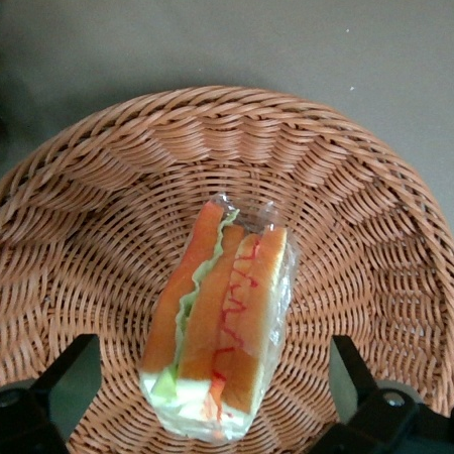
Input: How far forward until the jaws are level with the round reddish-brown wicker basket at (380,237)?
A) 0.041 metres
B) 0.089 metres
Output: B
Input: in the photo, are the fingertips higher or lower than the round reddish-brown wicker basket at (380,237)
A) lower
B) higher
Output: A
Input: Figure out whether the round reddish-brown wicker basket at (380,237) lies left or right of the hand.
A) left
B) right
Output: B
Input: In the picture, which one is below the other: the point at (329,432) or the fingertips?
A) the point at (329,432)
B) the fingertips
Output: A
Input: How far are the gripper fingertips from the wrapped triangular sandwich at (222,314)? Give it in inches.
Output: 0.6 inches.
